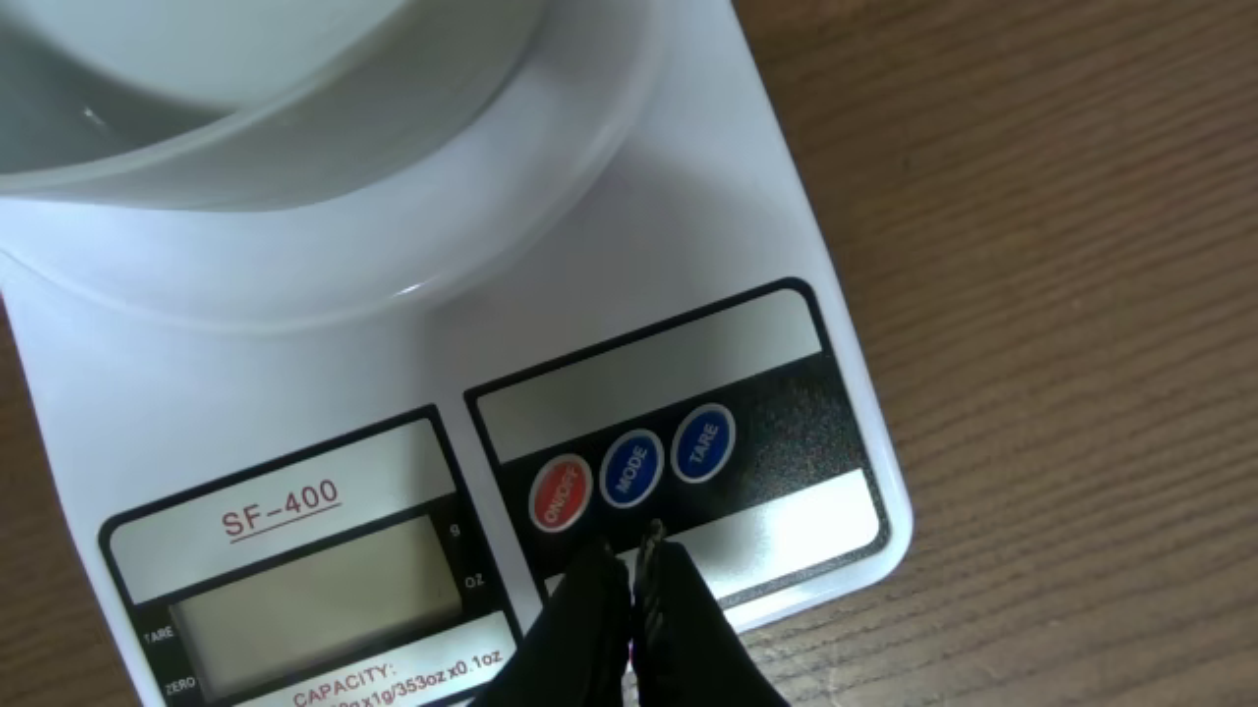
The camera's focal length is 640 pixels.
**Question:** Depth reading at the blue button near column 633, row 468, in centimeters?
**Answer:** 12.0cm.

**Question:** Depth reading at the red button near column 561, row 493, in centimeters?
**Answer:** 12.0cm.

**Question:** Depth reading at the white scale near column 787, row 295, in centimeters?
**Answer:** 12.0cm.

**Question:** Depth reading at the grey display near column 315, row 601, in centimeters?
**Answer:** 12.0cm.

